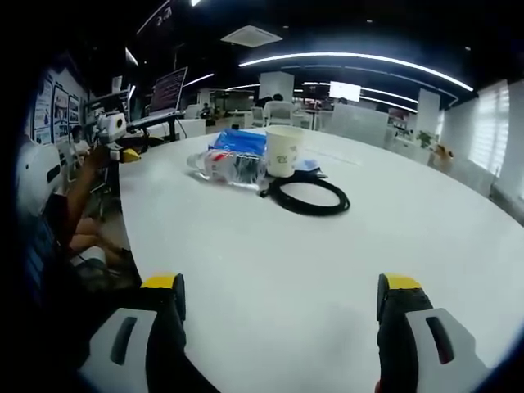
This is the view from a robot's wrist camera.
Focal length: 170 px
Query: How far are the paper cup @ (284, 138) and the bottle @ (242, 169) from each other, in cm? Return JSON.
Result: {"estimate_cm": 9.1}
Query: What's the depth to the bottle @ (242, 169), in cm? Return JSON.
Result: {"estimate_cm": 30.2}
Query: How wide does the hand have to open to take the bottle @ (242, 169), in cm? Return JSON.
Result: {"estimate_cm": 5.9}
